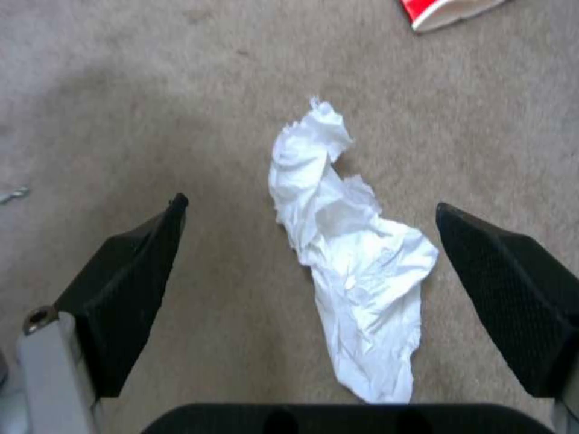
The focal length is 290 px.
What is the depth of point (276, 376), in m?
0.180
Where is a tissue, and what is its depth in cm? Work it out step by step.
Position in the image: (350, 270)
Endpoints: (311, 269), (416, 228)
Size in pixels = √((416 - 311)² + (269 - 228)²) = 113 px
Physical size ≈ 7.0 cm
Depth = focal length · physical size / size in pixels = 290 · 7.0 / 113 = 18.0 cm
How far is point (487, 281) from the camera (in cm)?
9.2
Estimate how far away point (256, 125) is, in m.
0.252
